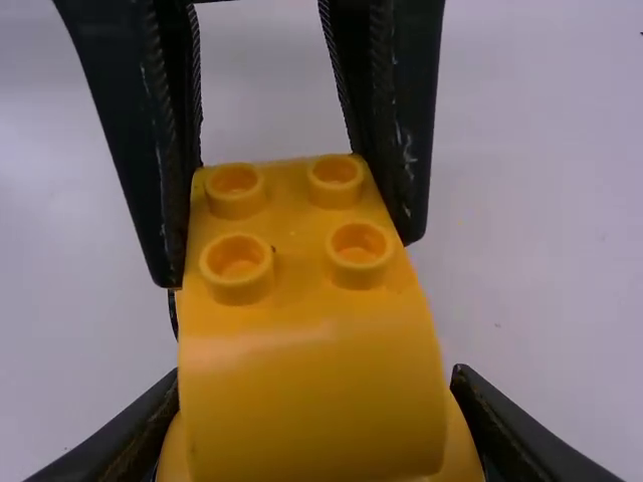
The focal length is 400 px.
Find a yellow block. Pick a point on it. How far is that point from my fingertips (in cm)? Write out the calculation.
Where the fingertips would meet: pixel (325, 390), depth ≈ 9.5 cm
Yellow block: pixel (311, 381), depth ≈ 5.0 cm
Forward = object depth - fingertip depth = 5.0 - 9.5 = -4.5 cm
Right of the fingertips ≈ -0.2 cm
Down from the fingertips ≈ -1.8 cm
Total distance = √(forward² + right² + down²) = √((-4.5)² + (-0.2)² + (-1.8)²) = 4.9 cm
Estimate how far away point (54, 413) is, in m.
0.10
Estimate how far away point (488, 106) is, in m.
0.20
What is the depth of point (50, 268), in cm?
13.6
